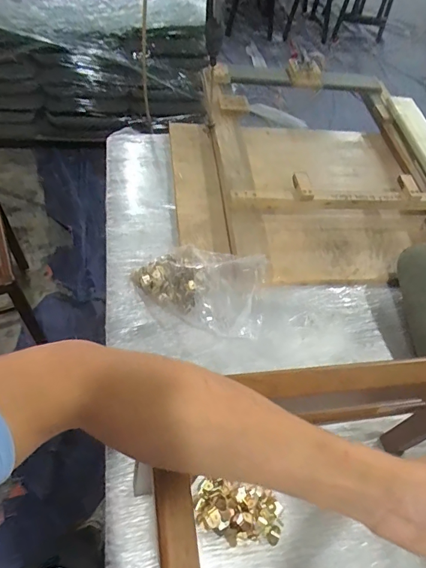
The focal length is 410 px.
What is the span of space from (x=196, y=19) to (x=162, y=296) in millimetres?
1525

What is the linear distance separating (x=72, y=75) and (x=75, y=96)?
14.0 cm

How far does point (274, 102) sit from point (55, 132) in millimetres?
1312

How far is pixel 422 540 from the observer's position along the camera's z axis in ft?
0.940

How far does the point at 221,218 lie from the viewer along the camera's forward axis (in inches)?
40.55

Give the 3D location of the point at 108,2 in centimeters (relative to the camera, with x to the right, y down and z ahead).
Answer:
(-40.8, -110.2, 162.1)

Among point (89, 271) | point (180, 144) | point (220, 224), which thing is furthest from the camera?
point (89, 271)

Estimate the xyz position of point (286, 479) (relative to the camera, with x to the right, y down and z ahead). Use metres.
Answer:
(0.053, 0.143, 0.299)

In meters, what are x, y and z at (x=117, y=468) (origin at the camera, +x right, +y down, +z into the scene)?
(-0.166, 0.321, 0.710)

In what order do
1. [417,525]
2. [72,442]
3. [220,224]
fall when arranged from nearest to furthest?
[417,525]
[220,224]
[72,442]

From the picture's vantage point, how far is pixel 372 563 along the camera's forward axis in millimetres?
666

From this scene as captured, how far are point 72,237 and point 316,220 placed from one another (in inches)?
52.34

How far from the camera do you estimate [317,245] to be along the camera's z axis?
103.8cm

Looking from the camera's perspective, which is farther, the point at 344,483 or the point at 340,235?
the point at 340,235

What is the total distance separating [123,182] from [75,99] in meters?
1.293

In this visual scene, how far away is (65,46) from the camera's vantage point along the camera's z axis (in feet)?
5.838

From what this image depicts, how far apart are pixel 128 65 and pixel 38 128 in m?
0.624

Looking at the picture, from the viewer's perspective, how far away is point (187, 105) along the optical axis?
2134 millimetres

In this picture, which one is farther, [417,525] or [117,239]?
[117,239]

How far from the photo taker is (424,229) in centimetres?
111.3

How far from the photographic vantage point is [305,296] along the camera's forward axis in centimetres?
95.8

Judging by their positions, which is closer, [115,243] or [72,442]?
[115,243]

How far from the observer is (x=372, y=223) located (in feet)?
3.680
